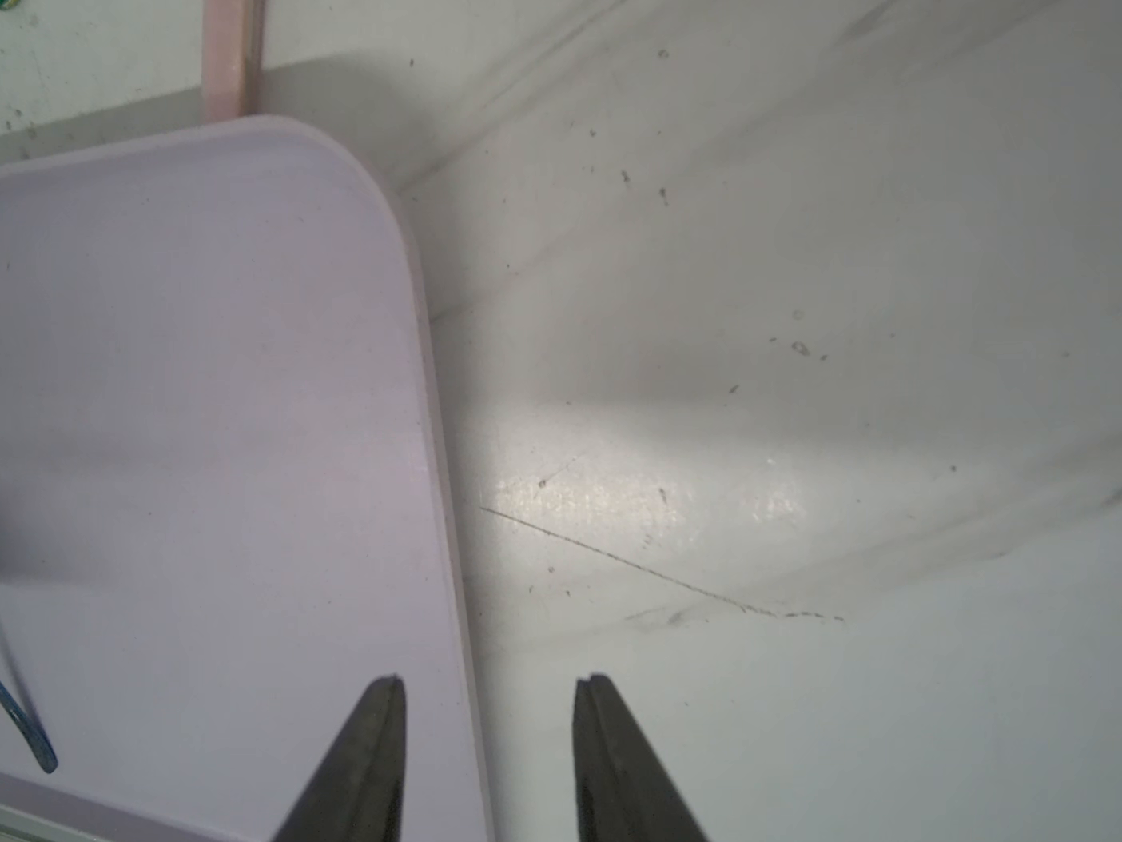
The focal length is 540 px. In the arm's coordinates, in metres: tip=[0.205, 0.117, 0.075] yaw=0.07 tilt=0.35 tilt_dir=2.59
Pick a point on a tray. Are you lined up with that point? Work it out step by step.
Tray: at (242, 417)
Going straight down, the gripper lands at: (561, 533)
Gap right in the image ≈ -0.098 m
Gap up in the image ≈ 0.025 m
Image right, in the arm's axes = (cos(yaw), sin(yaw)) = (cos(0.07), sin(0.07)) = (0.998, 0.070)
Image up, in the arm's axes = (-sin(yaw), cos(yaw)) = (-0.070, 0.998)
Move = gap right * image right + gap up * image up = -0.098 * (0.998, 0.070) + 0.025 * (-0.070, 0.998) = (-0.100, 0.018) m
New position = tip + move = (0.205, 0.117) + (-0.100, 0.018) = (0.105, 0.135) m
Distance to move = sqrt((-0.100)^2 + 0.018^2) = 0.102 m
Lined up (within 0.02 m)? 0.102 >= 0.02, so no
